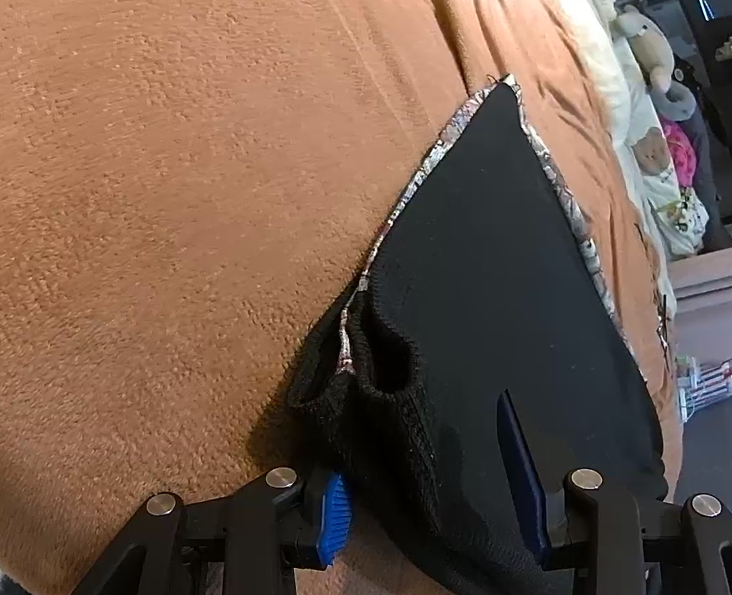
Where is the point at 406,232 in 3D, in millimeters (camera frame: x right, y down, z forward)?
(15, -25, 159)

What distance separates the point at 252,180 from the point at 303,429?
0.230ft

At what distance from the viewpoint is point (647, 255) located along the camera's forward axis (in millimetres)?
802

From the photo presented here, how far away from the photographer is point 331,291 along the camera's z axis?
0.126m

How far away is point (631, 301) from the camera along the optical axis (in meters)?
0.552

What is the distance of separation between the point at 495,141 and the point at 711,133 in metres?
2.185

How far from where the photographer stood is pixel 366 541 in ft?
0.368

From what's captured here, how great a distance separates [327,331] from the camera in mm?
119

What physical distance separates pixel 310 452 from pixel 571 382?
0.217 metres

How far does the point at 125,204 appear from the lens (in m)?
0.082

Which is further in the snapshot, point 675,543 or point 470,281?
point 470,281

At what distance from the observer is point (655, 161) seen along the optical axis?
1314 mm

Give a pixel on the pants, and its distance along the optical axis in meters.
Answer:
(496,255), 0.212 meters

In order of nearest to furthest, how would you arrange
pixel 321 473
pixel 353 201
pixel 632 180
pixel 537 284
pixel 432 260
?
pixel 321 473, pixel 353 201, pixel 432 260, pixel 537 284, pixel 632 180

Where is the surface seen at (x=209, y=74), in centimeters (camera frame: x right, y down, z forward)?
(-4.9, -6.4, 10.3)

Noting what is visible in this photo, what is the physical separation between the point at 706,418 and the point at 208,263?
2.239 meters

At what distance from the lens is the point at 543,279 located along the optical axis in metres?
0.258

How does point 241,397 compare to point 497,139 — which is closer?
point 241,397
